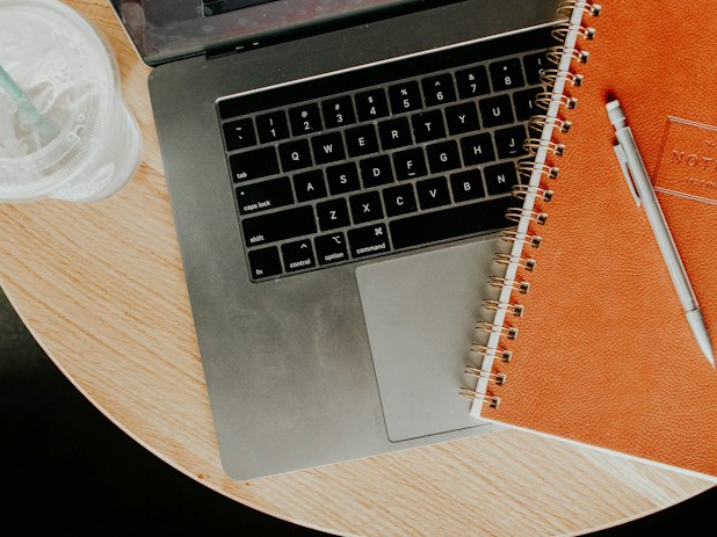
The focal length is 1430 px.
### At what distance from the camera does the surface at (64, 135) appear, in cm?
Close to 75.3 centimetres.

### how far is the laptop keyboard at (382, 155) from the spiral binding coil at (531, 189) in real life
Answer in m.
Just about 0.089 metres.

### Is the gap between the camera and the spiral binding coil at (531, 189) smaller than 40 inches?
Yes

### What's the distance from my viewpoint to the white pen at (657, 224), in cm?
About 76.8 centimetres from the camera.

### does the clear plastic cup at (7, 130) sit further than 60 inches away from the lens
No

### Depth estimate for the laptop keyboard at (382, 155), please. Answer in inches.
Looks like 32.1 inches.

